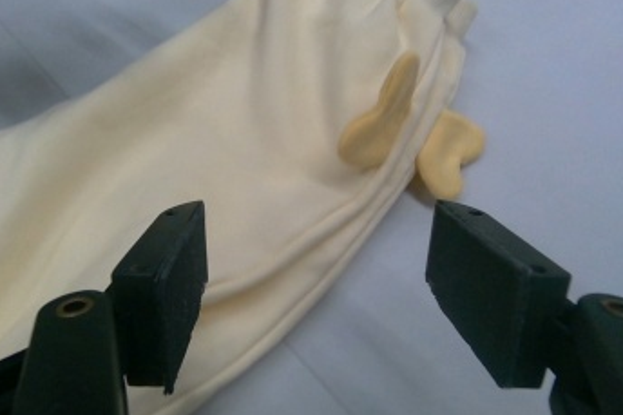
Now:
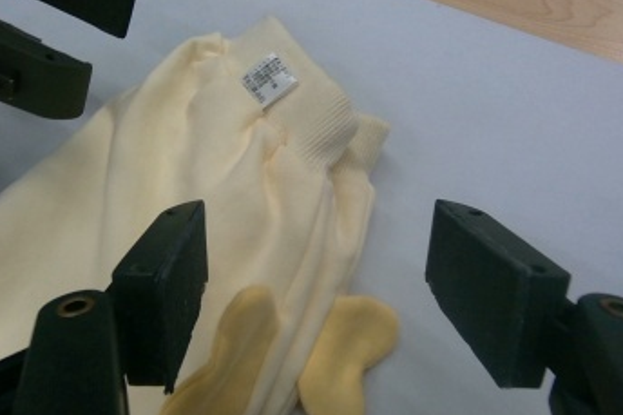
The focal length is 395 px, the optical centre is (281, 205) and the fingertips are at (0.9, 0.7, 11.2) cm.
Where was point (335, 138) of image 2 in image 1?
out of view
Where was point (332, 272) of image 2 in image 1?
[441, 90]
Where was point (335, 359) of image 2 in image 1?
[443, 147]
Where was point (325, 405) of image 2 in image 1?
[437, 172]
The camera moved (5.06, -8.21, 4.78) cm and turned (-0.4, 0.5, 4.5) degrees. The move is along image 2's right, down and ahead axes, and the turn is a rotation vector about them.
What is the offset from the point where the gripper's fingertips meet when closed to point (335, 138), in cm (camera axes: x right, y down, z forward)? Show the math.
Same point in image 1: out of view, so can't triangulate
Estimated depth ≈ 13.6 cm
Right of the camera = (x - centre x) × depth / focal length = (335 - 281) × 13.6 / 395 = 1.9 cm
Down from the camera = (y - centre y) × depth / focal length = (138 - 205) × 13.6 / 395 = -2.3 cm
From the fingertips = (right, down, depth) - fingertips = (1.9, -2.3, 13.6) - (0.9, 0.7, 11.2) = (1.0, -3.0, 2.4) cm
Between the fingers? no
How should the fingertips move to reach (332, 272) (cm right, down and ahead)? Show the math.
Same point in image 1: (441, 90)
Lens distortion: small
Without the rotation = (441, 90) rotated by (0.4, -0.5, -4.5) degrees = (428, 75)
Disparity in y = 75 - 272 = -197 px
Pixels from centre = 75 - 205 = -130 px
Depth = (focal length × move down - pixels from centre × move ahead) / disparity = (395 × (-8.21) - (-130) × 4.78) / (-197) = (-3242.95 - (-621.4)) / (-197) = -2621.55 / (-197) = 13.3 cm
Right of the camera = (x - centre x) × depth / focal length = (332 - 281) × 13.3 / 395 = 1.7 cm
Down from the camera = (y - centre y) × depth / focal length = (272 - 205) × 13.3 / 395 = 2.3 cm
From the fingertips = (right, down, depth) - fingertips = (1.7, 2.3, 13.3) - (0.9, 0.7, 11.2) = (0.8, 1.6, 2.1) cm
Between the fingers? no
